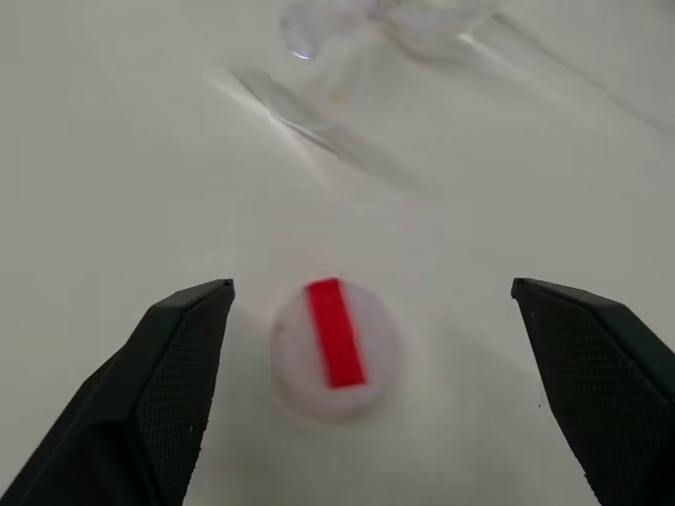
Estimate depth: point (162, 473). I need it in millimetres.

63 millimetres

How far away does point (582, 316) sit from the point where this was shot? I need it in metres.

0.075 metres

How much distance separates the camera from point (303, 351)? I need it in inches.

4.2 inches

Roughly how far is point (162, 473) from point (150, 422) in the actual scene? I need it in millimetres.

9 millimetres

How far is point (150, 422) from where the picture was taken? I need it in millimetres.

60 millimetres

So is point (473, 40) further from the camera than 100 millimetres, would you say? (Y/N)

Y

